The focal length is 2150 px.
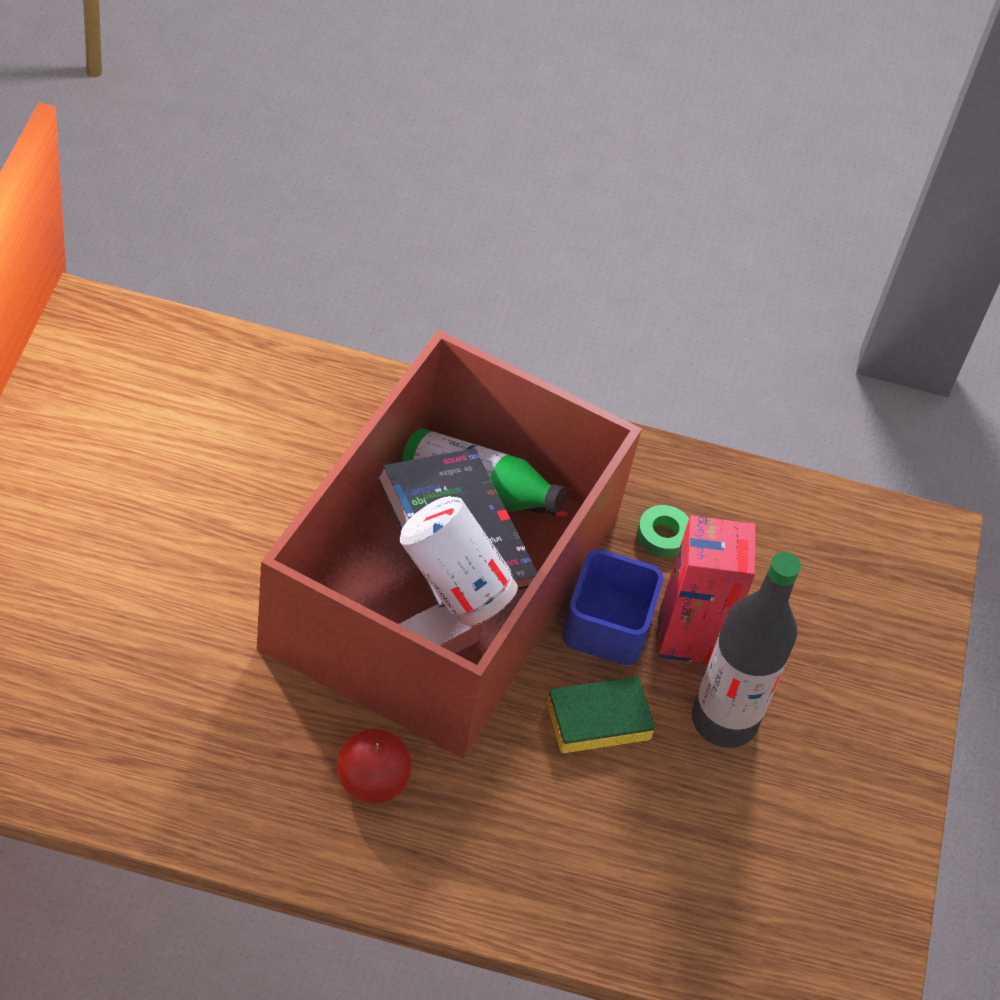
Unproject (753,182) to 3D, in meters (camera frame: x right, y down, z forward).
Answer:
(0.466, -0.584, 3.954)

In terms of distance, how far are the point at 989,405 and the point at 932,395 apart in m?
0.10

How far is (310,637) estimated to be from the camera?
2.29 meters

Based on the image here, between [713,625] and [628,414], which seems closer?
[713,625]

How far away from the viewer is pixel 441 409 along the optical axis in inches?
99.49

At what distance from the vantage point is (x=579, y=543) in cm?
235.9

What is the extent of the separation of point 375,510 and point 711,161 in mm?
1704

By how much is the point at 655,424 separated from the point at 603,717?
1315 mm

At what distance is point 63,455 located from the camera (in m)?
2.48

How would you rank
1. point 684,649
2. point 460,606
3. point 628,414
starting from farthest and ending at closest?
point 628,414, point 684,649, point 460,606

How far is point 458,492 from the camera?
238.0cm

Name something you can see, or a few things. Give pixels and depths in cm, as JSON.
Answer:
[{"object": "box", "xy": [705, 586], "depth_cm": 229.7}]

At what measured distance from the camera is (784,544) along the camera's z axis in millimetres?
2531

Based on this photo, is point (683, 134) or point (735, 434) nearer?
point (735, 434)

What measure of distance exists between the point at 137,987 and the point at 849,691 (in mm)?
1096

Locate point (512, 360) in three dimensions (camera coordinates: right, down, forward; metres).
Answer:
(0.021, -0.236, 3.632)

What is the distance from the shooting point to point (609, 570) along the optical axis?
243.4 cm

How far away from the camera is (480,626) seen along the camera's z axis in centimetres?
237.1
